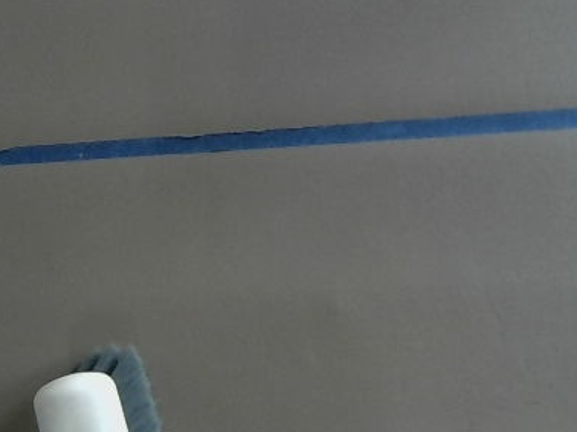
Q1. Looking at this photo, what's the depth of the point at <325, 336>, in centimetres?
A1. 37.4 centimeters

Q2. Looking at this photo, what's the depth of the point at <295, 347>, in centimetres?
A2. 37.5 centimeters

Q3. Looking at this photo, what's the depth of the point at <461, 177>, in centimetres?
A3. 37.3 centimeters

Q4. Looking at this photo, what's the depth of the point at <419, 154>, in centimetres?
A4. 37.6 centimeters

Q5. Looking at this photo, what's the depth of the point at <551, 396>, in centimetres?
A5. 36.3 centimeters

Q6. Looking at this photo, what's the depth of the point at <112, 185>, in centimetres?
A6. 38.9 centimeters

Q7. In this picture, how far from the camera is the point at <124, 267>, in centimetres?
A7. 38.5 centimeters

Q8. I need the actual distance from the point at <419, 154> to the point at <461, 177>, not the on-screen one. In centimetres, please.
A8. 2.5 centimeters

